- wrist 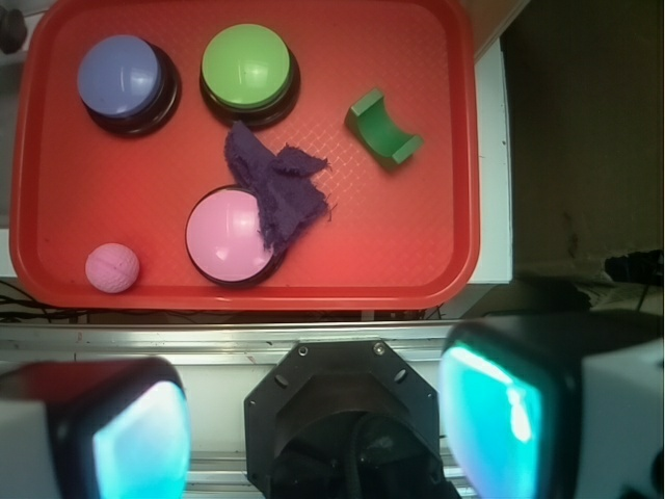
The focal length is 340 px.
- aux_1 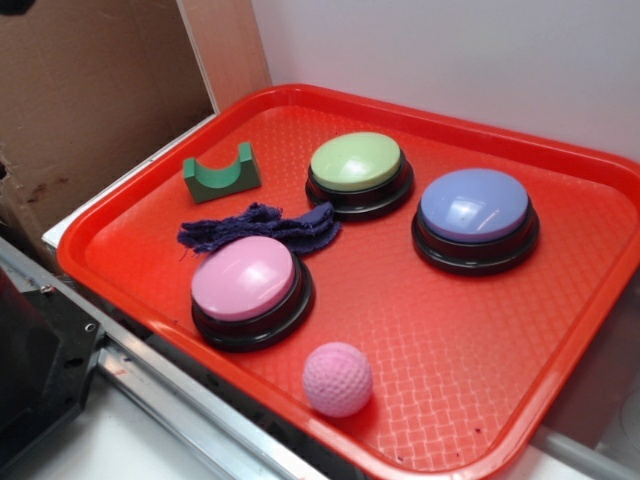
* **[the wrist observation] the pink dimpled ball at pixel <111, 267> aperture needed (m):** 0.041
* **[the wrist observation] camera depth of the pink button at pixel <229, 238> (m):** 0.257
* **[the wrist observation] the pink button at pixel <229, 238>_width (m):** 0.059
